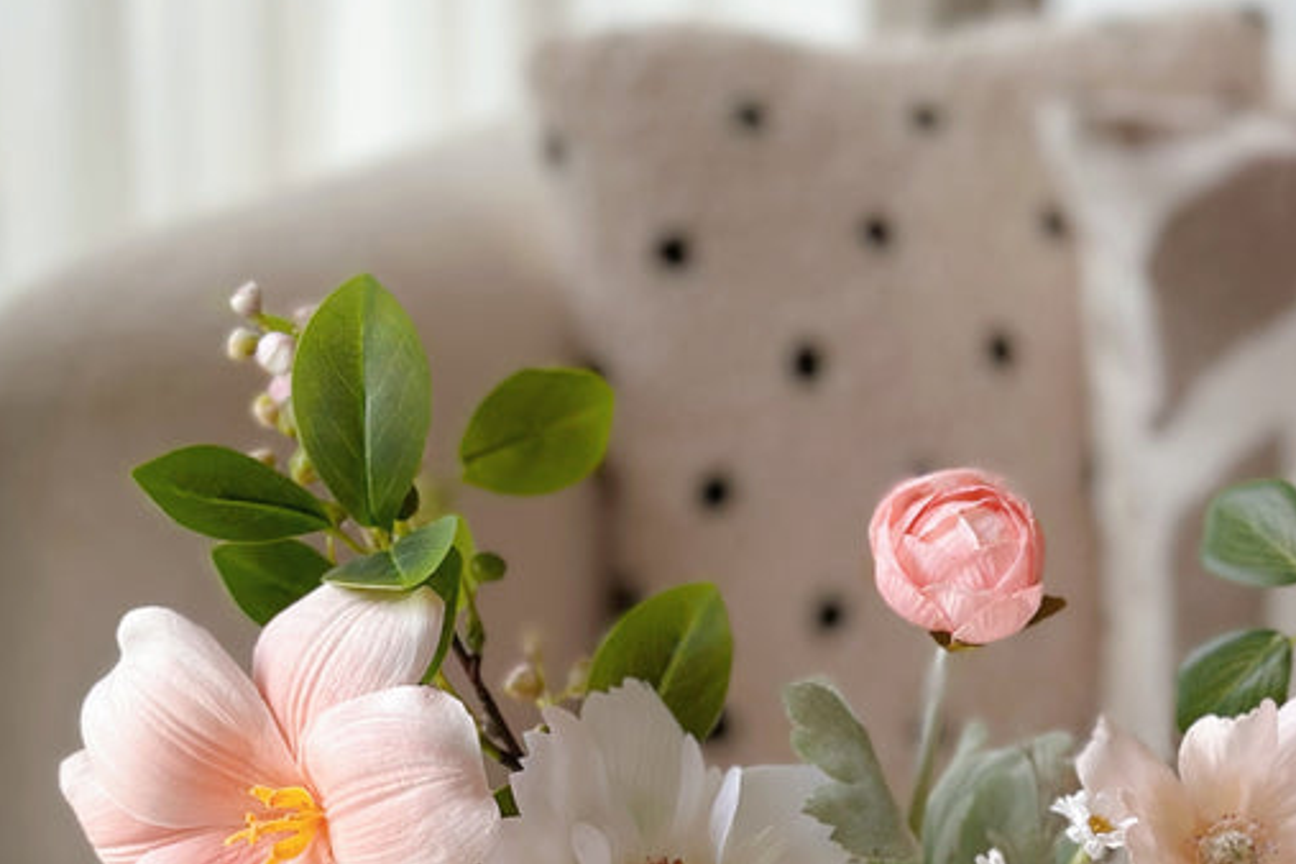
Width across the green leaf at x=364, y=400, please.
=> roughly 0.1 ft
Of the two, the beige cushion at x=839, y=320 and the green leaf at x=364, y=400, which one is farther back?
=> the beige cushion
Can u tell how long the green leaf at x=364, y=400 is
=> roughly 0.2 ft
